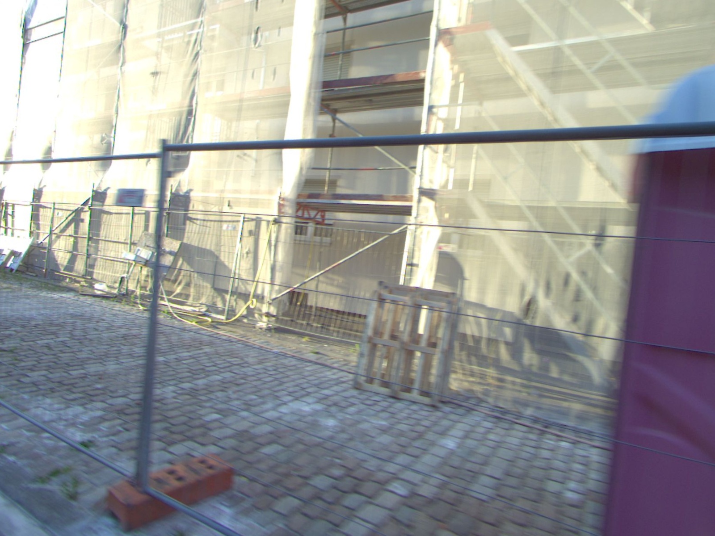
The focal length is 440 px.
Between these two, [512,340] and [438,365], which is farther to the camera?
[512,340]

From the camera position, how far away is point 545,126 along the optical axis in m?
1.30

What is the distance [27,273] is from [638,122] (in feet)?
50.5

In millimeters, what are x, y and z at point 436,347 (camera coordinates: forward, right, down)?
(5332, 950, 930)

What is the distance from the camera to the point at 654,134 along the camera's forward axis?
1236 mm

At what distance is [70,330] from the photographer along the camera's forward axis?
6.60 meters

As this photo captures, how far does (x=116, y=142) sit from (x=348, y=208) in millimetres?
9620

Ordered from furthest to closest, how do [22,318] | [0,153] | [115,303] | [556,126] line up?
1. [0,153]
2. [115,303]
3. [22,318]
4. [556,126]

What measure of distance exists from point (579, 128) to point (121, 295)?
1066cm

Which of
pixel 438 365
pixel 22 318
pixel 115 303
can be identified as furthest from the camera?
pixel 115 303

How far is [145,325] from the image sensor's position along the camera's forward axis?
7.50 m

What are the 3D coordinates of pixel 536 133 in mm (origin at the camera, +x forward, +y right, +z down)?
(1322, 525, -380)

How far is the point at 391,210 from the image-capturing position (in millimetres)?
7779

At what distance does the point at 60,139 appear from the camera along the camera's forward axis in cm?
1267

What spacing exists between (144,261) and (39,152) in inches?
419

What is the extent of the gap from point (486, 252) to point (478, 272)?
379 mm

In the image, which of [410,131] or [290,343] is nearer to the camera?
[410,131]

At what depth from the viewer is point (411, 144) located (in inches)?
56.4

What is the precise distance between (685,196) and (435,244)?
4.51 meters

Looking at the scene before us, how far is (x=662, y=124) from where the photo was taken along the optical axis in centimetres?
127

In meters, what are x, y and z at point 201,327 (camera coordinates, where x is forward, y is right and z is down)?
(7.85, -2.82, 1.03)

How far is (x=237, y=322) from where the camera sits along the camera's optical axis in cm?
845

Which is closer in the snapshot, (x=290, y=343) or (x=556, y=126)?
(x=556, y=126)
